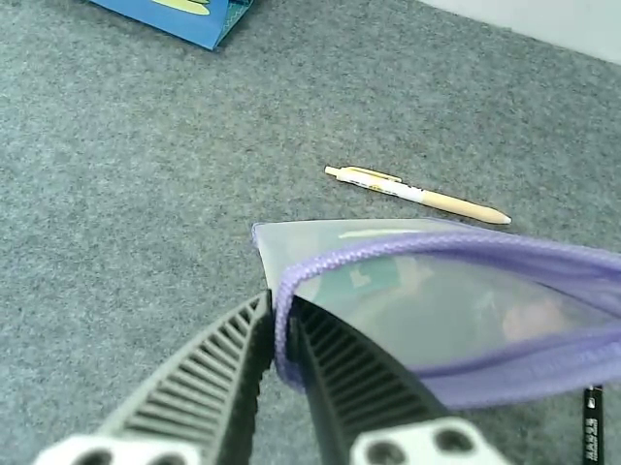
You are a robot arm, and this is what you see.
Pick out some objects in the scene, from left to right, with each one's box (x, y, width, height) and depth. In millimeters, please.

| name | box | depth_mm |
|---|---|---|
| yellow pen | [325, 167, 186, 58] | 334 |
| black pen | [582, 386, 23, 79] | 276 |

